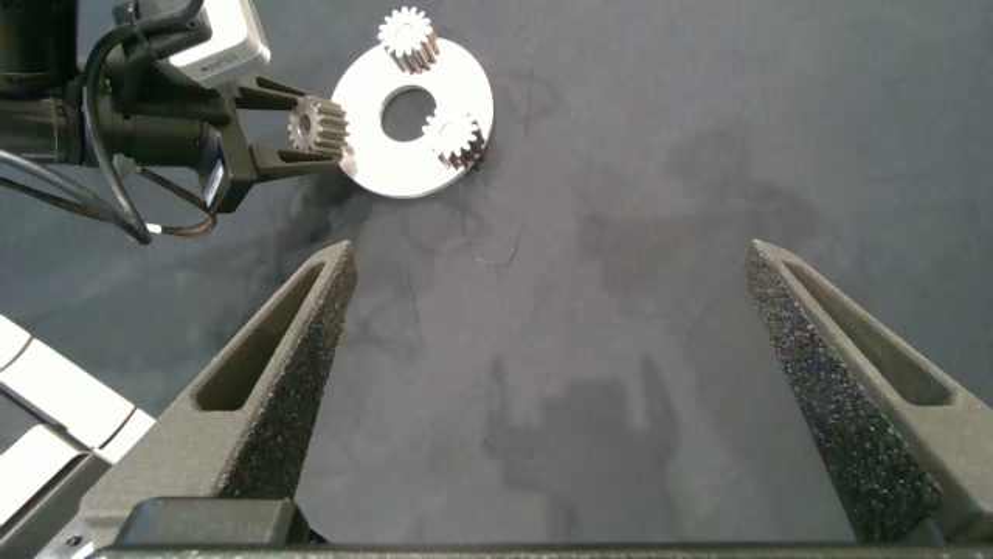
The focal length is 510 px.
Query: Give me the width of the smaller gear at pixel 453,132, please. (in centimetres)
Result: approximately 3.8 centimetres
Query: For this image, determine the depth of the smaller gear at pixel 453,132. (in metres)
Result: approximately 0.372 metres
